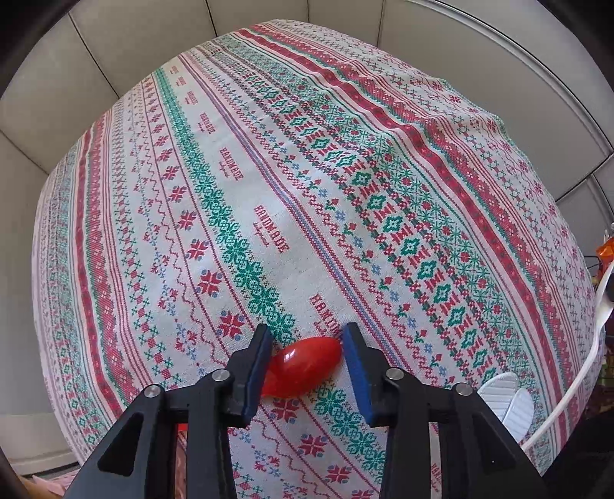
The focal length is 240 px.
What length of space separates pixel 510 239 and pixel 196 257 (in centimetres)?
25.4

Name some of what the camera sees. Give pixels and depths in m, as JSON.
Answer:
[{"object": "patterned tablecloth", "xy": [238, 215], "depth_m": 0.164}, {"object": "red spoon", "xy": [303, 370], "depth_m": 0.114}]

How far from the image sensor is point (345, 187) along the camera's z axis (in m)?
0.16

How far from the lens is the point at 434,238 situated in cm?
15.3

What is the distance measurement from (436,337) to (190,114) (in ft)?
1.07

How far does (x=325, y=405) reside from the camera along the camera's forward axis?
0.419 ft

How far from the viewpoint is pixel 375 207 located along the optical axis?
16.1 cm

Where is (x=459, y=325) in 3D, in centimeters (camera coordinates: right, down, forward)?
(10.4, 3.8, 13.6)

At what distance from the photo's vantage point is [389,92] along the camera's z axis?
7.99 inches

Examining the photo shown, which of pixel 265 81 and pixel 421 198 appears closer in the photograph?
pixel 421 198

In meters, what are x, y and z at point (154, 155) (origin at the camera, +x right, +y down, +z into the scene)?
(-0.167, -0.123, 0.193)

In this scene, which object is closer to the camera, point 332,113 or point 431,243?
point 431,243

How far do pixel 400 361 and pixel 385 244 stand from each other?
78mm

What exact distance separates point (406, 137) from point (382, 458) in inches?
10.03

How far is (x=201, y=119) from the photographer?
0.667ft

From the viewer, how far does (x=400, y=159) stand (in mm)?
170

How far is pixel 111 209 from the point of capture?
179 mm
